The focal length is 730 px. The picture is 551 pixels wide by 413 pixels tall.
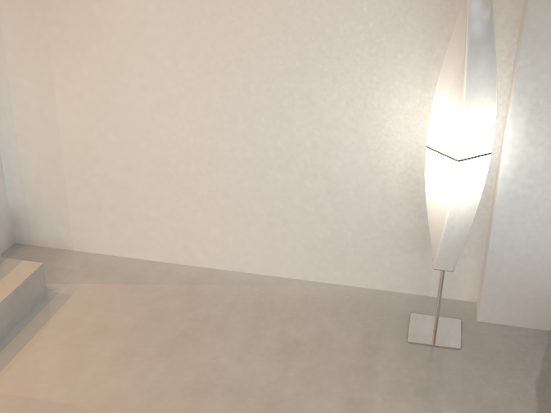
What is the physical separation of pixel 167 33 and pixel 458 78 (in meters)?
1.61

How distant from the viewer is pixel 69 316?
13.1 ft

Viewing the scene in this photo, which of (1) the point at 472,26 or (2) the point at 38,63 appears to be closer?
(1) the point at 472,26

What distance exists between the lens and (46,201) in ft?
15.0

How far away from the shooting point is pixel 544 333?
3872 millimetres

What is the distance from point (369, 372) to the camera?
140 inches

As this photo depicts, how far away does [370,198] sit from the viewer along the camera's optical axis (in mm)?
4039

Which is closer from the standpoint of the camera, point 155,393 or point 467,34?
point 467,34

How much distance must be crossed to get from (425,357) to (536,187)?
3.40 feet

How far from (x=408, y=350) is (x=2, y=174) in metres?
2.64

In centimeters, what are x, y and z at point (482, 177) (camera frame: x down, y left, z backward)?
(-14, -100, -343)

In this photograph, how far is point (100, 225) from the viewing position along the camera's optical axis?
4.54 m

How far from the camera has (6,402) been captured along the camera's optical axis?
3.37m

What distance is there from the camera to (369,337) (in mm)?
3831

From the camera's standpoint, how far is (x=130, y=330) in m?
3.88

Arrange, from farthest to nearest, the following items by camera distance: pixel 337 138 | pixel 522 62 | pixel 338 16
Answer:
pixel 337 138
pixel 338 16
pixel 522 62

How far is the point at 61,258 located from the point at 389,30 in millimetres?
2426

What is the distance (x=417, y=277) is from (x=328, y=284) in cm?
53

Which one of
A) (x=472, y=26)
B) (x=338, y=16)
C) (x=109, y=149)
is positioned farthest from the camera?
(x=109, y=149)

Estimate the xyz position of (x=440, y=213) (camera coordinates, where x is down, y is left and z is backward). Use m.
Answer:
(0.03, -0.80, -3.50)

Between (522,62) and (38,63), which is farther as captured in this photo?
(38,63)

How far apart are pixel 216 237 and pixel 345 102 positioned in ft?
3.82

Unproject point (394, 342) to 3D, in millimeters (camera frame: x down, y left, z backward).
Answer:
(717, -626, -3792)
